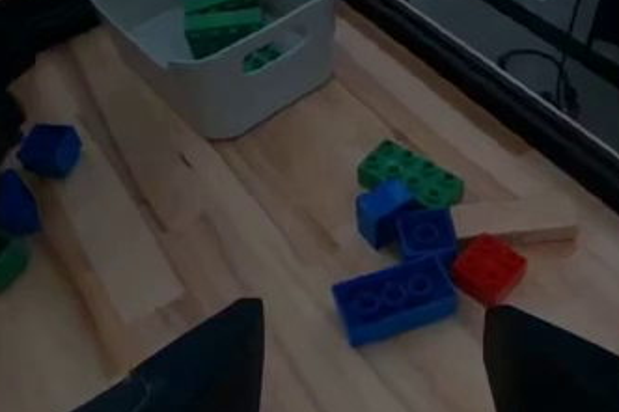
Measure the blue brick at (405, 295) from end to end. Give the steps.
Real size: about 6.3 cm
Edge pixels: (342, 317), (448, 281)
Size in pixels = sqrt((448 - 342)^2 + (317 - 281)^2) = 112 px
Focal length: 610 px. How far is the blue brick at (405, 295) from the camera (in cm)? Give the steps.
Distance = focal length * real size / size in pixels = 610 * 6.3 / 112 = 34.3 cm
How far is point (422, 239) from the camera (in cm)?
35.8
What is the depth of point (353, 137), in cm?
44.5
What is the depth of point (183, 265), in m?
0.391
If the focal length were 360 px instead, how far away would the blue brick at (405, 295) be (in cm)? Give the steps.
Distance = focal length * real size / size in pixels = 360 * 6.3 / 112 = 20.2 cm
